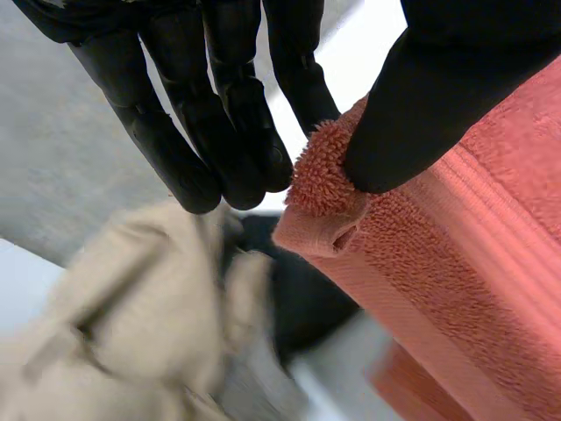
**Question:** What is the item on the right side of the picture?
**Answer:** It is a coral-red terry cloth towel.

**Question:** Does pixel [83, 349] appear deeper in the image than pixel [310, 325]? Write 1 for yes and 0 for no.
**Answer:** 0

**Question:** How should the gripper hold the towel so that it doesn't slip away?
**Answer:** Pinch its corner firmly

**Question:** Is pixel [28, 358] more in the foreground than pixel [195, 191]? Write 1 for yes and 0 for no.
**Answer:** 0

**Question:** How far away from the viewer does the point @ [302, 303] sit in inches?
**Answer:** 10.8 inches

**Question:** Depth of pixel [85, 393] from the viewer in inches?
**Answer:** 8.4 inches

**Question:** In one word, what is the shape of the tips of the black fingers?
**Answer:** Rounded

